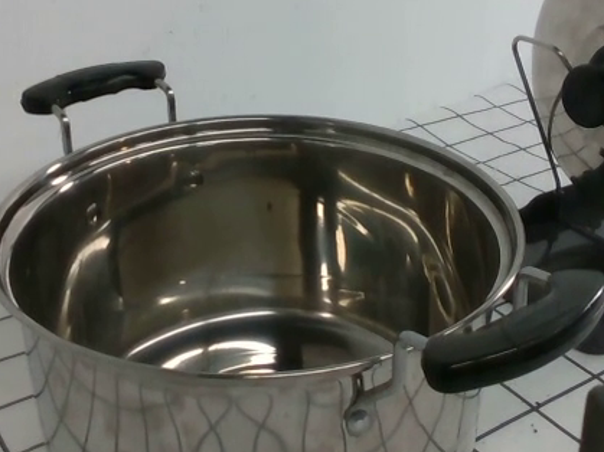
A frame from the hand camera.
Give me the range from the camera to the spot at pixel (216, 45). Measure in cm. roughly 64.3 centimetres
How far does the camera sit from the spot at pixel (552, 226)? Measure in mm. roughly 617 millimetres
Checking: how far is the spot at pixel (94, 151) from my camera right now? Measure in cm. roughly 43.9 centimetres
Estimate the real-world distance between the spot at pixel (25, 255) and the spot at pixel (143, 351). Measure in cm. roughly 12.7 centimetres
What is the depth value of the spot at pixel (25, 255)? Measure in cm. roughly 37.5 centimetres
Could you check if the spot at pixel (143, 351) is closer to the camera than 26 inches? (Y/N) Y
